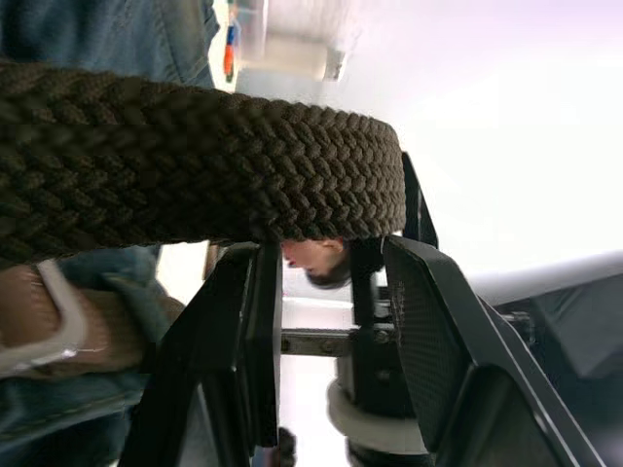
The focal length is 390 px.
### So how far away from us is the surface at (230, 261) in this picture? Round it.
8 cm, roughly.

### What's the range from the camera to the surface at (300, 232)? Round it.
Looks like 8 cm.

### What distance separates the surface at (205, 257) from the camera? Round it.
46 cm from the camera.

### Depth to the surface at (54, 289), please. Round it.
11 cm, roughly.

